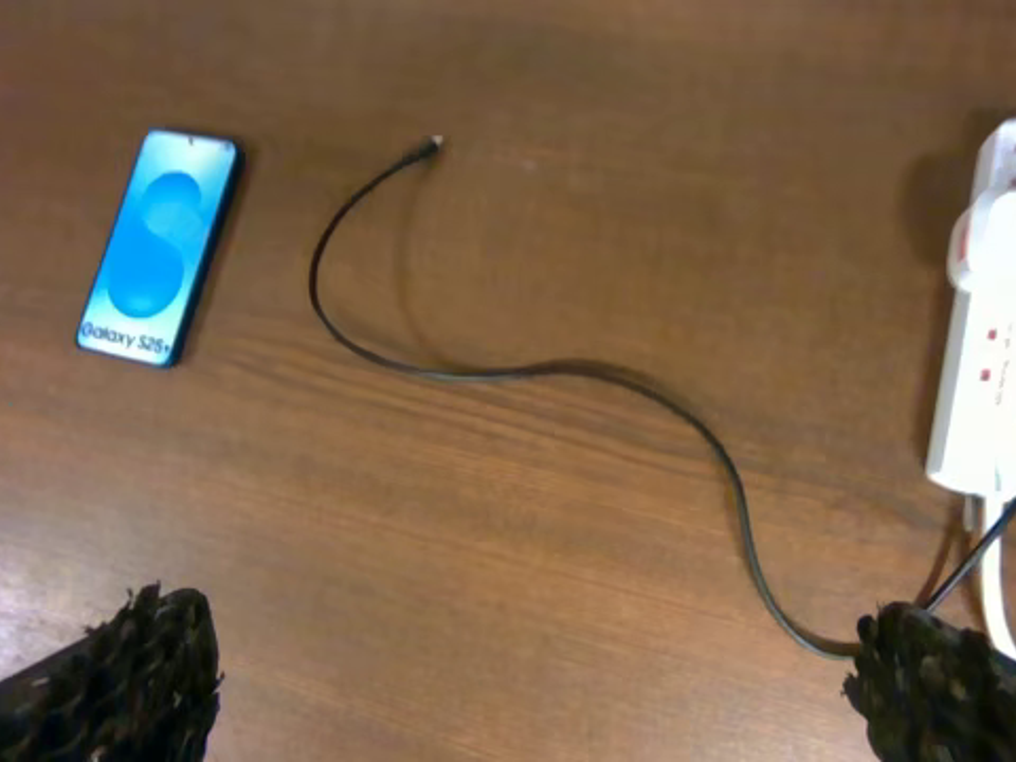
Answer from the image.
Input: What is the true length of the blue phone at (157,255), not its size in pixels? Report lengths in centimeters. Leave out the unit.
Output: 15.7
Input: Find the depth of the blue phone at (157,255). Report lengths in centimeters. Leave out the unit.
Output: 45.2
